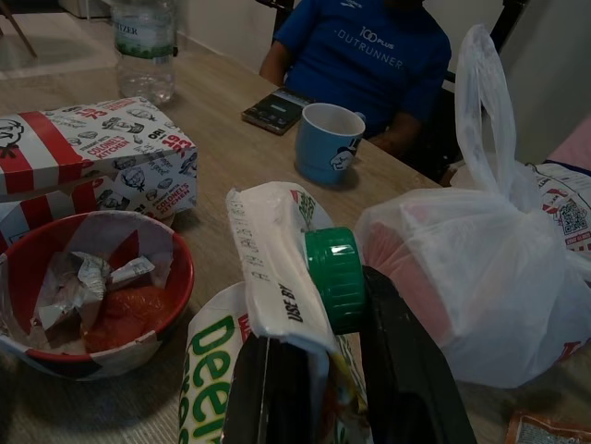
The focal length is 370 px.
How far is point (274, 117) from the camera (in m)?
0.607
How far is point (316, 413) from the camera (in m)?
0.099
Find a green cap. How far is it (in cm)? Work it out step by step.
Position in the image: (334, 278)
Endpoints: (326, 228), (349, 332)
Size in pixels = √((349 - 326)² + (332 - 228)²) = 107 px
True size ≈ 2.6 cm
Depth = focal length · true size / size in pixels = 370 · 2.6 / 107 = 9.0 cm
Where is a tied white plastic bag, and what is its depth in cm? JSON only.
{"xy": [480, 268], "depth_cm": 28.4}
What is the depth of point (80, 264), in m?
0.290
